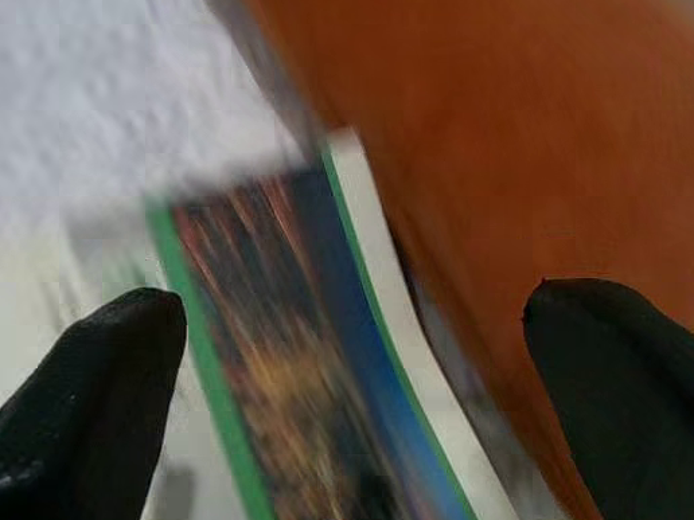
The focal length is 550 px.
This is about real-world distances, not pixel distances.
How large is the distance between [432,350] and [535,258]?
0.237ft

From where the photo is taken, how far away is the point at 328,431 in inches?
8.37

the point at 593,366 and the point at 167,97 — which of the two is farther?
the point at 167,97

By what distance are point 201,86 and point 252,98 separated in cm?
2.7

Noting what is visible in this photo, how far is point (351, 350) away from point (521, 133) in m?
0.109

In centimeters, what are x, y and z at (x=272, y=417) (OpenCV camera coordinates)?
(-2.9, 6.1, 20.9)

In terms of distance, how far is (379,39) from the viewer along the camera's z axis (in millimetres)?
223

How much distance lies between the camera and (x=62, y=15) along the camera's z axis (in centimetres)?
27.5

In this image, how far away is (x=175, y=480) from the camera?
0.190 meters

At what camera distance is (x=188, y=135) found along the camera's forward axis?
260 millimetres

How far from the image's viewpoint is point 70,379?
0.064m

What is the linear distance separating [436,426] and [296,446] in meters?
0.060

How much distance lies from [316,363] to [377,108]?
0.359ft

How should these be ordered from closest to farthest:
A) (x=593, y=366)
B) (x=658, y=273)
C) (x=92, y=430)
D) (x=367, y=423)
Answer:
1. (x=92, y=430)
2. (x=593, y=366)
3. (x=658, y=273)
4. (x=367, y=423)

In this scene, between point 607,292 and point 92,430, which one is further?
point 607,292

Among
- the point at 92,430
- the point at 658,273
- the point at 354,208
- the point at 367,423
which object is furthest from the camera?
the point at 354,208

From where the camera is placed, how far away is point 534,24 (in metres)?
0.211

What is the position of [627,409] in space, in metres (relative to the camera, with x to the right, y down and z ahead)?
(0.037, 0.020, 0.073)

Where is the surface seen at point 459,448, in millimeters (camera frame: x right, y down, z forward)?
(46, 78, 225)

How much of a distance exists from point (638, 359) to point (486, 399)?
6.62 inches

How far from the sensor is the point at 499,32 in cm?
21.0

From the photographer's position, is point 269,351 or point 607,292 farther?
point 269,351

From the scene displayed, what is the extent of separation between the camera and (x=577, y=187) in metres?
0.191
